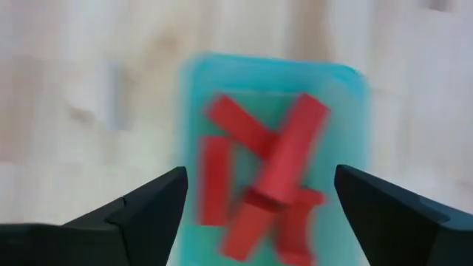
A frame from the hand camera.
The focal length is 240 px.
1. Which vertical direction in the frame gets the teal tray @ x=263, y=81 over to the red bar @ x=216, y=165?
Down
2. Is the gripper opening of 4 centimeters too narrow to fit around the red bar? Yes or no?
No
